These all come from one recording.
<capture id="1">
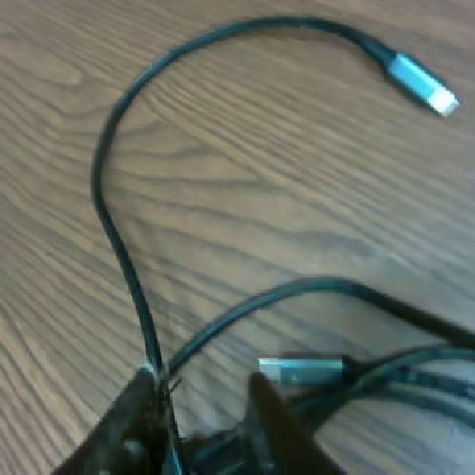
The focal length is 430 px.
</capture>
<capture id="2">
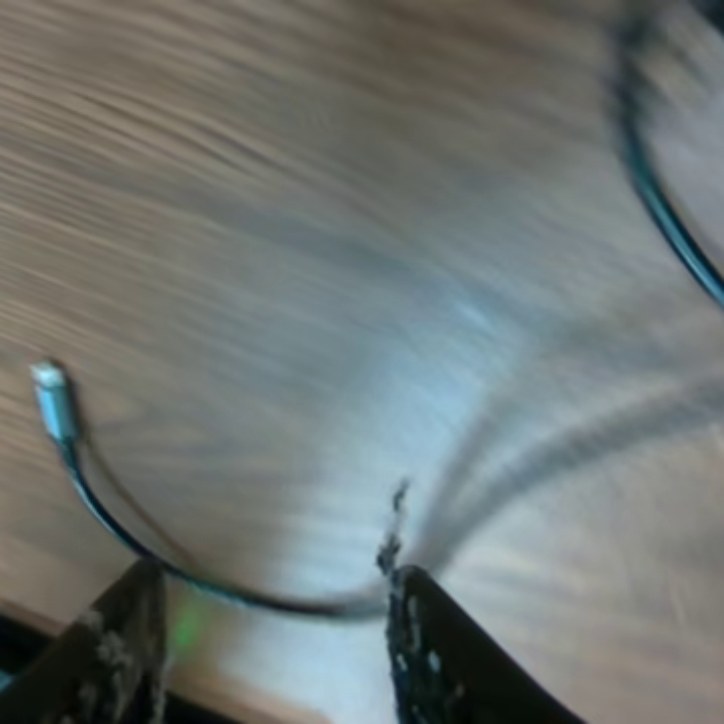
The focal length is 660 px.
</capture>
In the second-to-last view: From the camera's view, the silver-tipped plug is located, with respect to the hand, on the right.
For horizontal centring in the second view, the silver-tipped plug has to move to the right.
